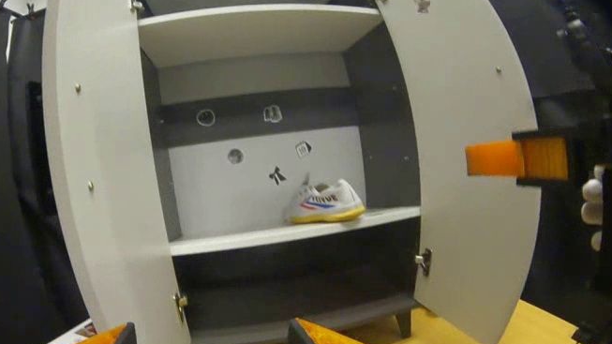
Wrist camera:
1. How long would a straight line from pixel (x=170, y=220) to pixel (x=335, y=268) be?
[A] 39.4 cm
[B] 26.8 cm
[A]
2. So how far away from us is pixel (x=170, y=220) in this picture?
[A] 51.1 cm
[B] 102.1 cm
[A]
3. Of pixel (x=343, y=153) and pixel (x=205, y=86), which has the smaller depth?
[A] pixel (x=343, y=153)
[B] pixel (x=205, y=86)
[B]
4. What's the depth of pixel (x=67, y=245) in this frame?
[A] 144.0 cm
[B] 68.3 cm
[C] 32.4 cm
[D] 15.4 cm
[D]
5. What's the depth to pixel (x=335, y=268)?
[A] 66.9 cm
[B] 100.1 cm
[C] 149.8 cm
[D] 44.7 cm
[A]
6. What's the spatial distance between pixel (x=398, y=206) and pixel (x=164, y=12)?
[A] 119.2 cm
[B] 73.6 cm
[B]
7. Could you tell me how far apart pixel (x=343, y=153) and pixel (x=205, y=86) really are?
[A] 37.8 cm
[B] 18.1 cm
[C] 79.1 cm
[A]
